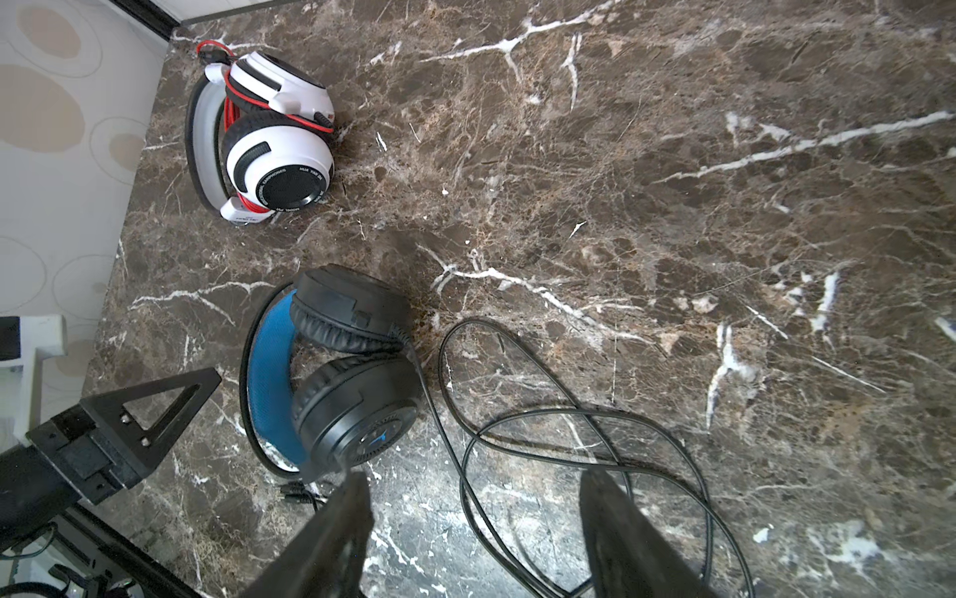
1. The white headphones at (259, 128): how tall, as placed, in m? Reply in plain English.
As it sits, the white headphones at (259, 128) is 0.100 metres tall.
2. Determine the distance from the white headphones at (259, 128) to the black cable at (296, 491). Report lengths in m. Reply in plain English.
Between the white headphones at (259, 128) and the black cable at (296, 491), the distance is 0.333 metres.
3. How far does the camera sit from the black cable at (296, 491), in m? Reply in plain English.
The black cable at (296, 491) has a depth from the camera of 0.345 metres.
